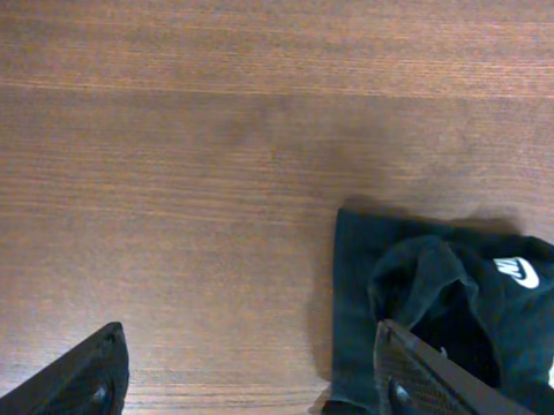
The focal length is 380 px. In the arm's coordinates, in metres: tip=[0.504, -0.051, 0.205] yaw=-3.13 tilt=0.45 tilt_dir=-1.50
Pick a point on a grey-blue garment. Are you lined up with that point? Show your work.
Grey-blue garment: at (487, 281)
Where the gripper would land: (261, 247)
Offset right in the image: about 0.157 m
Offset up in the image: about -0.018 m
Image right, in the arm's axes = (cos(yaw), sin(yaw)) = (cos(-3.13), sin(-3.13)) = (-1.000, -0.012)
Image up, in the arm's axes = (-sin(yaw), cos(yaw)) = (0.012, -1.000)
Move = offset right * image right + offset up * image up = 0.157 * (-1.000, -0.012) + (-0.018) * (0.012, -1.000) = (-0.157, 0.016) m
New position = tip + move = (0.504, -0.051) + (-0.157, 0.016) = (0.347, -0.035) m
Length of the move = sqrt((-0.157)^2 + 0.016^2) = 0.158 m
Lined up (within 0.02 m)? 0.158 >= 0.02, so no
